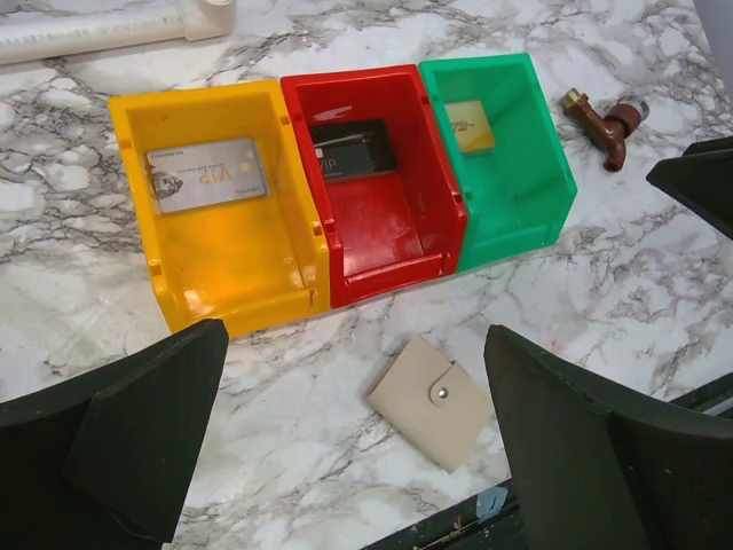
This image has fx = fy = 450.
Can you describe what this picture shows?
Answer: Yellow, red and green plastic bins, each with a card inside, sit in a row on a marble-patterned surface, with a beige snap-closed wallet, a brown tap-like fitting and a white pipe around them and black gripper fingers at the edges.
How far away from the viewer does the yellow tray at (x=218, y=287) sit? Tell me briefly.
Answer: 14.7 in, roughly.
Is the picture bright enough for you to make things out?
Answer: Yes, it's well lit.
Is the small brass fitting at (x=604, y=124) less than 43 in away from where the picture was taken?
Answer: yes
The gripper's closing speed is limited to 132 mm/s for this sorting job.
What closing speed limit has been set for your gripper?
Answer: My gripper's closing speed is limited to 132 mm/s.
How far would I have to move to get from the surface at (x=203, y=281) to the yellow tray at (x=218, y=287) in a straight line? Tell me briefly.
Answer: Approximately 0.5 in.
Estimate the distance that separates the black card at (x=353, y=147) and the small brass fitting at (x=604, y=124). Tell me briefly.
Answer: Approximately 12.0 in.
